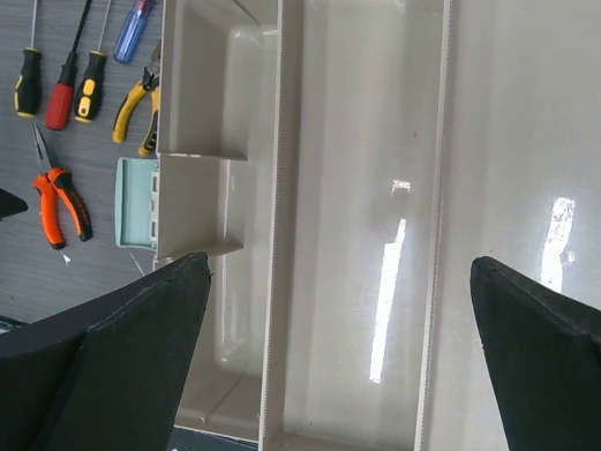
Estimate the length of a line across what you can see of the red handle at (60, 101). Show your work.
Real size ≈ 5.6 cm
Edges: (54, 129), (64, 84)
Apparent size = √((64 - 54)² + (129 - 84)²) = 46 px
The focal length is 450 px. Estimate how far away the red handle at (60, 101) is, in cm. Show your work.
Distance = focal length · real size / apparent size = 450 · 5.6 / 46 = 54.8 cm
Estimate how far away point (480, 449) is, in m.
0.29
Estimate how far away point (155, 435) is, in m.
0.11
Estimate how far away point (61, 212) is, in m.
0.58
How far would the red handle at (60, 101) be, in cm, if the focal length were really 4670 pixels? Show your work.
Distance = focal length · real size / apparent size = 4670 · 5.6 / 46 = 568.5 cm
